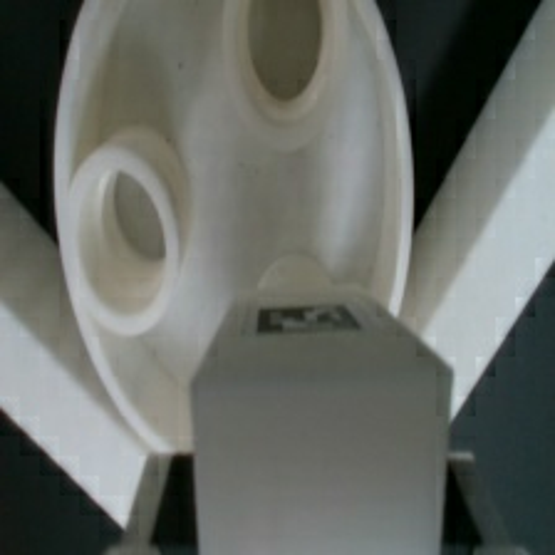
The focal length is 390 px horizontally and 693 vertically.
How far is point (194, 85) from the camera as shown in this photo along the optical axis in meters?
0.121

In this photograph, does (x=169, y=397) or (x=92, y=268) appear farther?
(x=169, y=397)

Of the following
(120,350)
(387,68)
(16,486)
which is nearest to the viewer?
(387,68)

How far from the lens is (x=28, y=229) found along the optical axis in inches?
5.37

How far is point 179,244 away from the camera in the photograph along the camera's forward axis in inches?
4.41

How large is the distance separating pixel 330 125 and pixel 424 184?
38 mm

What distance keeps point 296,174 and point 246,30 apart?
0.095ft

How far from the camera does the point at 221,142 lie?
4.91 inches

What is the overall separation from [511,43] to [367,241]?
0.058 metres

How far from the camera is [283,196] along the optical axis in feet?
0.422

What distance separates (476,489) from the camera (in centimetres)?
7.9

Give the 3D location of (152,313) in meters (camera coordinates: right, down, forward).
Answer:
(-0.038, 0.007, 0.116)

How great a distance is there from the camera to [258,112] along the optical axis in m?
0.118

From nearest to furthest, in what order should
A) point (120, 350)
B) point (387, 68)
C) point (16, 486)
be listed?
point (387, 68) → point (120, 350) → point (16, 486)

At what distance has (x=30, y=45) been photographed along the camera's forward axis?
129mm

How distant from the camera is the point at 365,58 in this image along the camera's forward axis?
0.116m

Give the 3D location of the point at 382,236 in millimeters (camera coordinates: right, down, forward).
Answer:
(32, -7, 125)

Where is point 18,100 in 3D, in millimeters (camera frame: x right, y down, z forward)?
(-89, -33, 133)

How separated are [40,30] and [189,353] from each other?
7.7 cm

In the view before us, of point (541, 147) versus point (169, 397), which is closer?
point (541, 147)

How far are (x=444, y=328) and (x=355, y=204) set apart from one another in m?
0.034

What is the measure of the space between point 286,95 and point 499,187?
6.3 cm

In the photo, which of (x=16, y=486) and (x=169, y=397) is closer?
(x=169, y=397)
